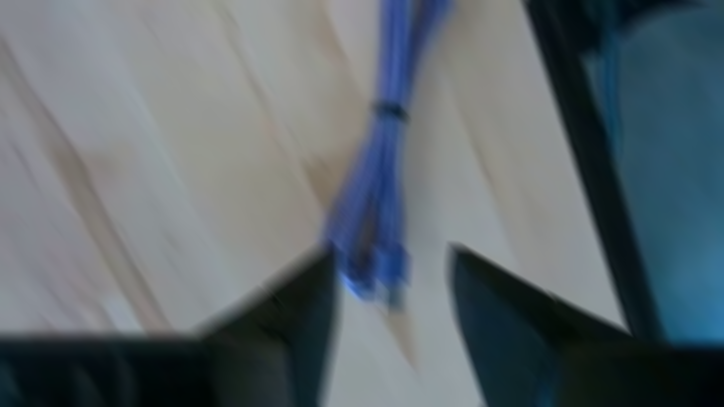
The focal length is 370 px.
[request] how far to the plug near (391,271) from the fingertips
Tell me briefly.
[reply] roughly 2.2 inches
